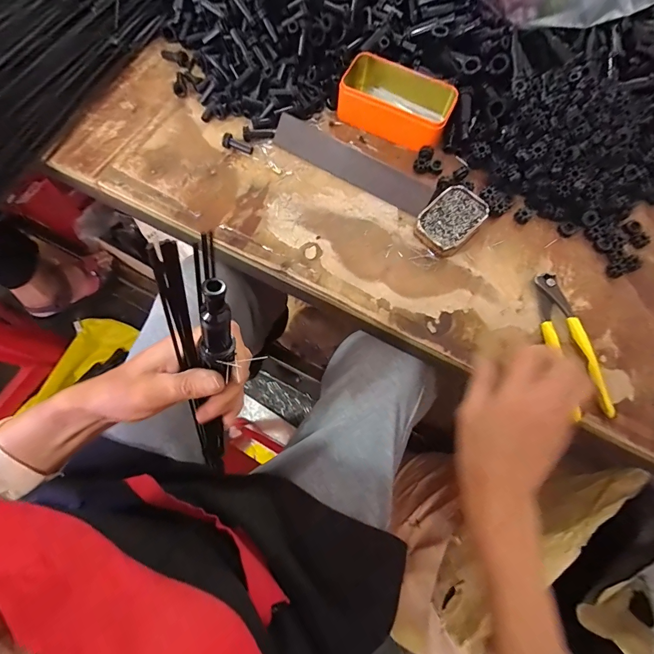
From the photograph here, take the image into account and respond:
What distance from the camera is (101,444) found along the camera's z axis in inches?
17.27

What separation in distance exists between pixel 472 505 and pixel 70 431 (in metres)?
0.343

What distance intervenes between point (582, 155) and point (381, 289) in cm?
29.3

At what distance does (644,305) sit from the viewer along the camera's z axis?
42.7cm

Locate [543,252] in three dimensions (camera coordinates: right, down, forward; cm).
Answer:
(26.7, -9.2, 44.8)

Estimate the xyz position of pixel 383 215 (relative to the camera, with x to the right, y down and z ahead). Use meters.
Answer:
(0.071, -0.141, 0.458)

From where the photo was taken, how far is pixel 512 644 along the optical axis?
10.37 inches

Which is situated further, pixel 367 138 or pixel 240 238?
pixel 367 138

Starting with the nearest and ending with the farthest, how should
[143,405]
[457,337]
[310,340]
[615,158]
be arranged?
[143,405]
[457,337]
[615,158]
[310,340]

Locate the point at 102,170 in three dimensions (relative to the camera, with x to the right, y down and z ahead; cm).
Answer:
(-27.8, -19.4, 45.1)

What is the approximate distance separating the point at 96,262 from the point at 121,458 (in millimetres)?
742

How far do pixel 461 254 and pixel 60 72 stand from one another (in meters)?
0.550

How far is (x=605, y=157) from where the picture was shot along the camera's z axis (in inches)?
17.38

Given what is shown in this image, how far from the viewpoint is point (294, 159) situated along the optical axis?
0.473 metres

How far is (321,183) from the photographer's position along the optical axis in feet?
1.527

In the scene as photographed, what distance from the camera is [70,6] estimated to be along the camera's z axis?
0.459m

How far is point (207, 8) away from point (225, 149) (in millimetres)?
201

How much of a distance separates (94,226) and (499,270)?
3.441 ft

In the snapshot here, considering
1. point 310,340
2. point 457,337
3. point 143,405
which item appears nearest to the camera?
point 143,405

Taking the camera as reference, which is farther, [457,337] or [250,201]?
[250,201]

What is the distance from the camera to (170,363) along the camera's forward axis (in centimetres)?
27.3

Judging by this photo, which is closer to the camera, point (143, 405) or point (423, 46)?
point (143, 405)

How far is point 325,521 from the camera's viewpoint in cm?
44.3
